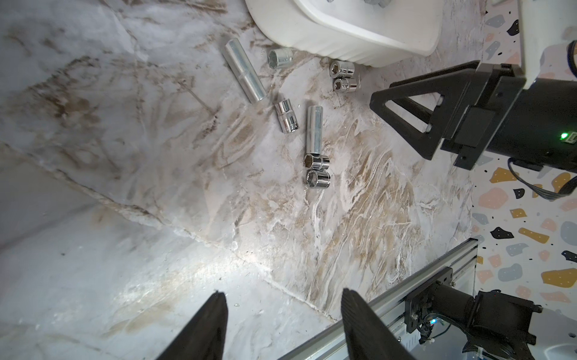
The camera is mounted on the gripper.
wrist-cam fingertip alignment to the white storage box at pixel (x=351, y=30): Right: 5.3 centimetres; up: 12.0 centimetres
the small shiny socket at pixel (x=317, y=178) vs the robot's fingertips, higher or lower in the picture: Higher
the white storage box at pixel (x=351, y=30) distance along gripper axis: 13.4 centimetres
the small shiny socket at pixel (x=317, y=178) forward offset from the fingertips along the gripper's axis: 13.6 centimetres
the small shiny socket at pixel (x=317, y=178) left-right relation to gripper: Right
